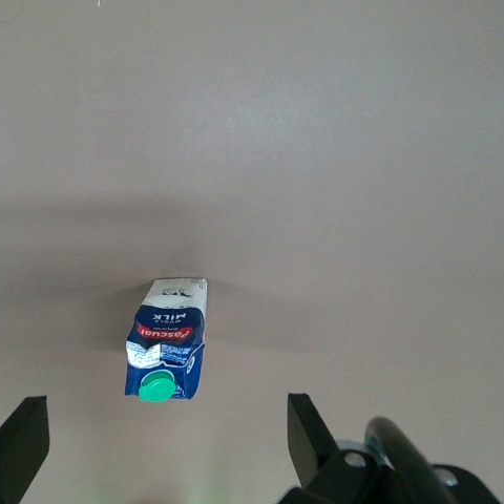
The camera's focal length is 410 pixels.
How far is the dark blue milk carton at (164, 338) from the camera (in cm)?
41.5
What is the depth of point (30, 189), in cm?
54.5
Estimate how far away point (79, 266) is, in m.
0.569
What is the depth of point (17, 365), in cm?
60.6
